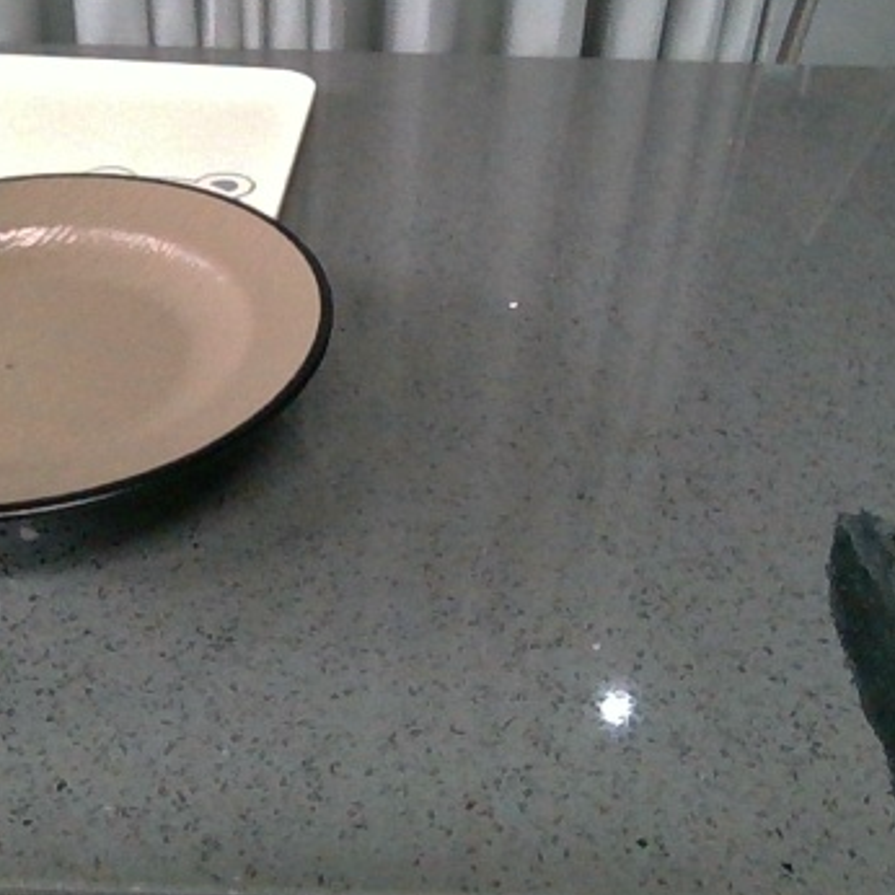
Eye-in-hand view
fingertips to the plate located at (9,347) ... 326 mm.
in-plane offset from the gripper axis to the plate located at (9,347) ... 125 mm to the left / 144 mm down.
